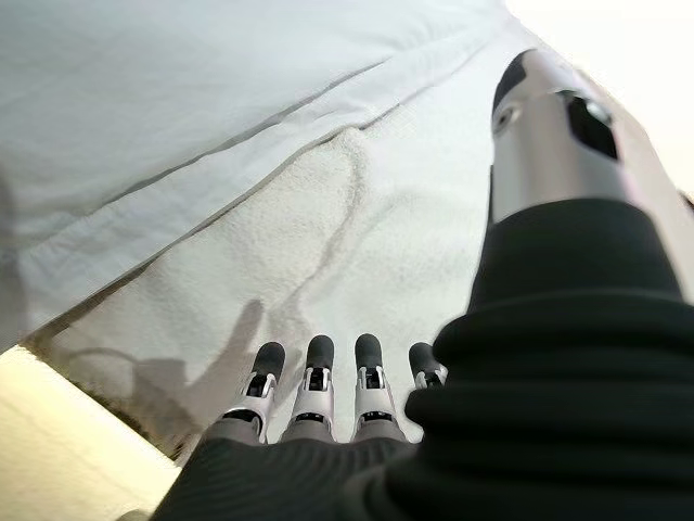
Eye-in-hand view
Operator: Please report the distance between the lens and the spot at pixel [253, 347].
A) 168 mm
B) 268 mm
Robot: B) 268 mm
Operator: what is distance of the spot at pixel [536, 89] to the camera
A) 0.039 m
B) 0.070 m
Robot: B) 0.070 m
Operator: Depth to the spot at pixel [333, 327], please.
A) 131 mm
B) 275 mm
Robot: B) 275 mm
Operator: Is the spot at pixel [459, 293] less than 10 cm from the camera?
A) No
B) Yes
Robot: A) No
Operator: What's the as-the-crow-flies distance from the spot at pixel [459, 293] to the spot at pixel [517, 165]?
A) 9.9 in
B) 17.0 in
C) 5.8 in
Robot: A) 9.9 in
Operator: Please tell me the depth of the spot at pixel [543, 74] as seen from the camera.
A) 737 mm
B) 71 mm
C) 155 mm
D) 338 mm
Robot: B) 71 mm
